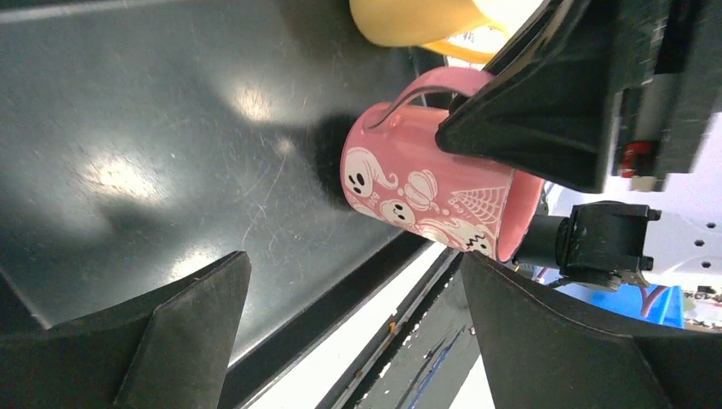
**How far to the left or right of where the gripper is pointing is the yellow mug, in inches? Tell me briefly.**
From here, 1.0 inches to the right.

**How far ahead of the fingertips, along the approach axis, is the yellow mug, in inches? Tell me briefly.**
About 7.1 inches, forward only.

